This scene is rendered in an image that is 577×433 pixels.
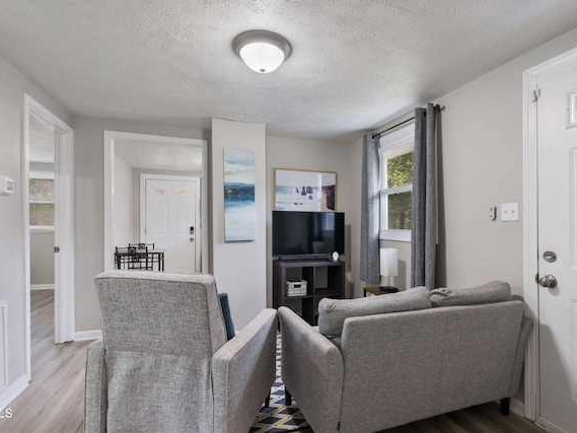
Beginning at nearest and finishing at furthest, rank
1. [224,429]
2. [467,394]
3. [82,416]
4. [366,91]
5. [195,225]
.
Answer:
[224,429], [467,394], [82,416], [366,91], [195,225]

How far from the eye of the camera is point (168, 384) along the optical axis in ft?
4.92

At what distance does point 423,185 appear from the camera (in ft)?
8.82

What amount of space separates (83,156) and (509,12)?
3853 mm

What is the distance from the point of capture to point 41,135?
4.23 meters

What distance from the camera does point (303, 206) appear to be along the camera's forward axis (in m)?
4.08

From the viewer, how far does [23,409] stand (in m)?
2.14

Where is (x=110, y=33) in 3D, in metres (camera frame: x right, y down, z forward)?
(-1.06, -1.09, 1.88)

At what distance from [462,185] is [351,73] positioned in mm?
1250

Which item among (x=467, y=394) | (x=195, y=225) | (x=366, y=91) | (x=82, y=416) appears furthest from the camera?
(x=195, y=225)

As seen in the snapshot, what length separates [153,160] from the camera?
5635mm

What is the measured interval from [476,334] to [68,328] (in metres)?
3.75

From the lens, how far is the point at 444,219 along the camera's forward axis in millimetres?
2592

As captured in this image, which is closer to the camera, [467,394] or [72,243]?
[467,394]

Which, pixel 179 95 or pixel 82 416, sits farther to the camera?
pixel 179 95

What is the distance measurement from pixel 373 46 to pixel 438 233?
164cm

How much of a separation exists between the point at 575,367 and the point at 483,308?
624 mm

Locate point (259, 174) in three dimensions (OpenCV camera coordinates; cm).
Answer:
(-33, -48, 355)

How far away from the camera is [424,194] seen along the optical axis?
8.80ft

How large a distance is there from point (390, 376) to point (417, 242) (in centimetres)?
138

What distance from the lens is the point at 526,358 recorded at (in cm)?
192

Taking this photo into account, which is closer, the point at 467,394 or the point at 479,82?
the point at 467,394

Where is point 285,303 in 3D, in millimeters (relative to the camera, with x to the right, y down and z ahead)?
(-29, 1037, 3656)
